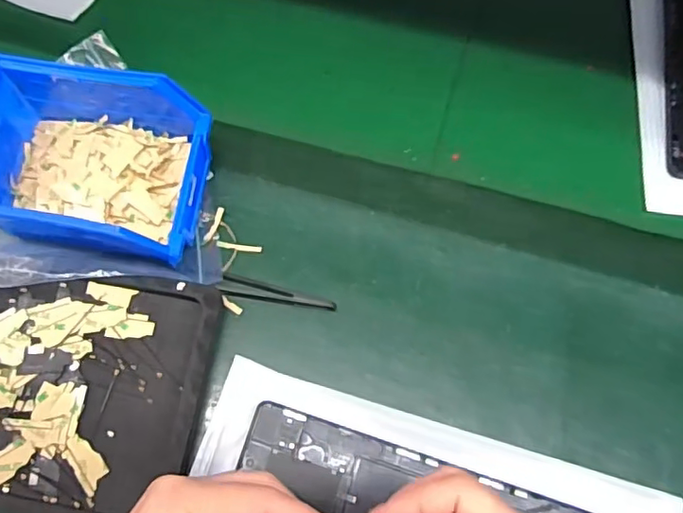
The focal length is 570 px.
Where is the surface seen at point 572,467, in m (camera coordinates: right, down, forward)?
(0.135, 0.127, 0.352)

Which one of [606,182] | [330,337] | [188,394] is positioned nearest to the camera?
[188,394]

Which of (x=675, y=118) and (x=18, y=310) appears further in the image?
(x=675, y=118)

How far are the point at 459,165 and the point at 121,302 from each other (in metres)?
0.258

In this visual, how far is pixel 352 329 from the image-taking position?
0.370 metres

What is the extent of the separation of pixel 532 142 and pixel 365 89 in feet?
0.430

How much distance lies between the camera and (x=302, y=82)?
456 mm

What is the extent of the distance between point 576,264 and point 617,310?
0.125 ft

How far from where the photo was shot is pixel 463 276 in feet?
1.271

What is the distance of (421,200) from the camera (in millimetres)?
404

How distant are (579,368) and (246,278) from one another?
0.715ft

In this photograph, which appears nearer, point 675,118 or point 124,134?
point 124,134

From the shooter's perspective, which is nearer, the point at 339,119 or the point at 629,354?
the point at 629,354

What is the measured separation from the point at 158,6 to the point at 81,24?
6.5 cm

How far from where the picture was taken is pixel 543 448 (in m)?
0.355

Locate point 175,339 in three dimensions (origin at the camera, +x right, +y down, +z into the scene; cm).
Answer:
(-10.6, 5.3, 34.3)

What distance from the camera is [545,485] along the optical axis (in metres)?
0.344

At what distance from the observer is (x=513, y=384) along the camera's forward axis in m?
0.368

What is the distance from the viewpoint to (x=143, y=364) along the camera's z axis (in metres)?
0.341

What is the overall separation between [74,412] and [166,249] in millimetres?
115

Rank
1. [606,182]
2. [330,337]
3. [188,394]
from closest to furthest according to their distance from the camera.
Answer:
1. [188,394]
2. [330,337]
3. [606,182]

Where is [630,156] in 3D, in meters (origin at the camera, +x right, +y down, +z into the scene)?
(0.204, -0.070, 0.447)

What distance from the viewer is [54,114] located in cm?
40.3
